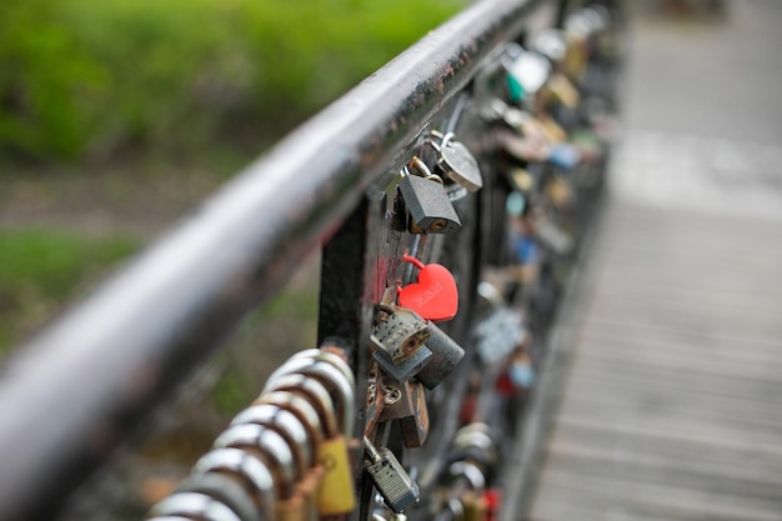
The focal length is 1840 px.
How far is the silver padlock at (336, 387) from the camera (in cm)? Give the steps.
Opposite edges: (266, 382), (354, 428)
Physical size ≈ 5.7 cm
Size in the image = √((354 - 266)² + (428 - 382)²) = 99 px
Depth = focal length · physical size / size in the image = 1840 · 5.7 / 99 = 105.9 cm
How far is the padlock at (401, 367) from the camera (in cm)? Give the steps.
Opposite edges: (375, 361), (432, 354)
Physical size ≈ 3.7 cm
Size in the image = √((432 - 375)² + (361 - 354)²) = 57 px
Depth = focal length · physical size / size in the image = 1840 · 3.7 / 57 = 119.4 cm
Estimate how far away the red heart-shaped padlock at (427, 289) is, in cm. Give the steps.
Opposite edges: (433, 263), (433, 321)
Physical size ≈ 4.0 cm
Size in the image = 321 - 263 = 58 px
Depth = focal length · physical size / size in the image = 1840 · 4.0 / 58 = 126.9 cm
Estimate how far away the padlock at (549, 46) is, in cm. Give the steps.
Opposite edges: (534, 37), (564, 60)
Physical size ≈ 4.7 cm
Size in the image = √((564 - 534)² + (60 - 37)²) = 38 px
Depth = focal length · physical size / size in the image = 1840 · 4.7 / 38 = 227.6 cm
